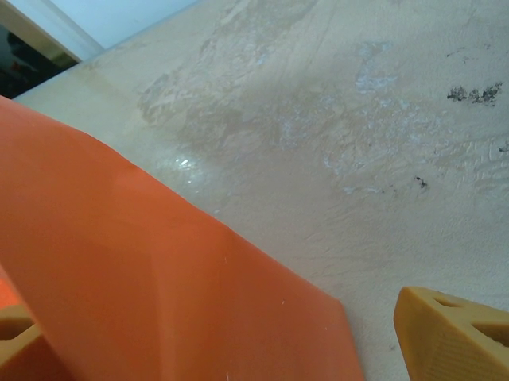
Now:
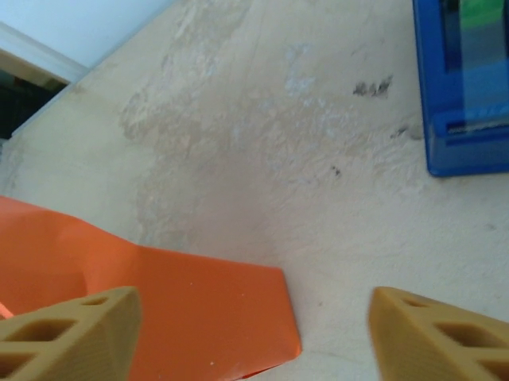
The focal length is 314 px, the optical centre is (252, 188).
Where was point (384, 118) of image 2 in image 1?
[490, 128]
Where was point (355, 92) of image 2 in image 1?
[449, 96]
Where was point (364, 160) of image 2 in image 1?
[462, 174]
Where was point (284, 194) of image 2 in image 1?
[347, 202]
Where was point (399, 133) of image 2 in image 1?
out of view
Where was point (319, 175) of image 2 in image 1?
[397, 184]
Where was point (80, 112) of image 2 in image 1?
[92, 88]
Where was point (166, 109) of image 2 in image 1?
[200, 95]
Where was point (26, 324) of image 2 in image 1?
on the gripper
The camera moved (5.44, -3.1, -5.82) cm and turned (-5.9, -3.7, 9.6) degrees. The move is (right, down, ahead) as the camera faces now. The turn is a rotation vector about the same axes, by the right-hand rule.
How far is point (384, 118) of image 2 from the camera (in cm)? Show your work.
In image 1: (490, 128)
Lens distortion: small
Corrected for the turn = (490, 128) rotated by (5.9, 3.7, -9.6) degrees = (515, 45)
Disparity in x = 515 − 384 = 131 px
Pixels from centre = 515 − 252 = 263 px
Depth = (focal length × move right − pixels from centre × move ahead) ÷ disparity = (314 × 5.44 − 263 × (-5.82)) ÷ 131 = (1708.16 − (-1530.66)) ÷ 131 = 3238.82 ÷ 131 = 24.7 cm
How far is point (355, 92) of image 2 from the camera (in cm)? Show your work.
In image 1: (449, 96)
Lens distortion: small
Corrected for the turn = (449, 96) rotated by (5.9, 3.7, -9.6) degrees = (465, 18)
Disparity in x = 465 − 355 = 110 px
Pixels from centre = 465 − 252 = 213 px
Depth = (focal length × move right − pixels from centre × move ahead) ÷ disparity = (314 × 5.44 − 213 × (-5.82)) ÷ 110 = (1708.16 − (-1239.66)) ÷ 110 = 2947.82 ÷ 110 = 26.8 cm
